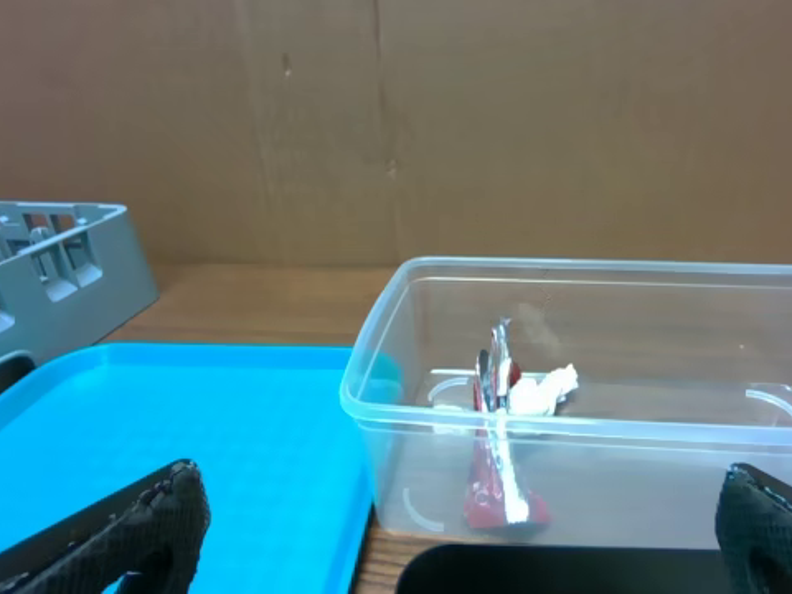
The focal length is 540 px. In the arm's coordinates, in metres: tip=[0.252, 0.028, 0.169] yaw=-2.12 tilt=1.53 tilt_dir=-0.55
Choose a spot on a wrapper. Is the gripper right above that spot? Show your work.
Wrapper: at (499, 446)
Spot straight below the gripper: below the image
Gap right in the image ≈ 0.016 m
Gap up in the image ≈ 0.123 m
Image right, in the arm's axes = (cos(yaw), sin(yaw)) = (cos(-2.12), sin(-2.12)) = (-0.522, -0.853)
Image up, in the arm's axes = (-sin(yaw), cos(yaw)) = (0.853, -0.522)
Move = gap right · image right + gap up · image up = 0.016 · (-0.522, -0.853) + 0.123 · (0.853, -0.522) = (0.097, -0.078) m
Target = tip + move = (0.252, 0.028) + (0.097, -0.078) = (0.349, -0.050) m
Length of the move = √(0.097² + (-0.078)²) = 0.124 m
Lined up (within 0.02 m)? 0.124 ≥ 0.02, so no
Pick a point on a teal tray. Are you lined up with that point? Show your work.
Teal tray: at (132, 431)
Spot straight below the gripper: below the image
Gap right in the image ≈ -0.241 m
Gap up in the image ≈ 0.225 m
Image right, in the arm's axes = (cos(yaw), sin(yaw)) = (cos(-2.12), sin(-2.12)) = (-0.522, -0.853)
Image up, in the arm's axes = (-sin(yaw), cos(yaw)) = (0.853, -0.522)
Move = gap right · image right + gap up · image up = -0.241 · (-0.522, -0.853) + 0.225 · (0.853, -0.522) = (0.318, 0.088) m
Target = tip + move = (0.252, 0.028) + (0.318, 0.088) = (0.570, 0.116) m
Length of the move = √(0.318² + 0.088²) = 0.330 m
Lined up (within 0.02 m)? 0.330 ≥ 0.02, so no
